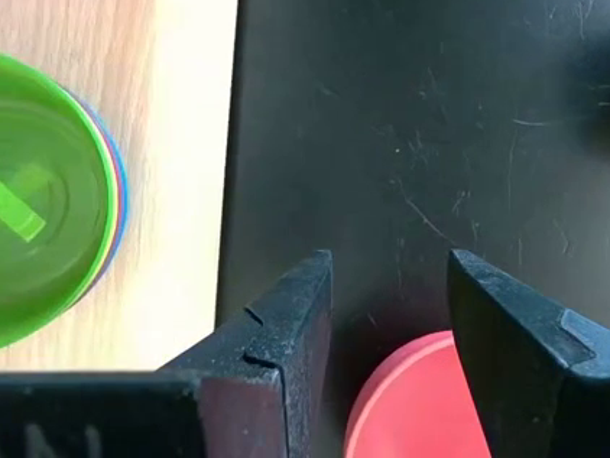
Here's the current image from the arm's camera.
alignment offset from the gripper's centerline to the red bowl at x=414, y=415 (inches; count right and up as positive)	[1.1, -7.3]
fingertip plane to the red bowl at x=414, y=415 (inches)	5.6
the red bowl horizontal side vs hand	right
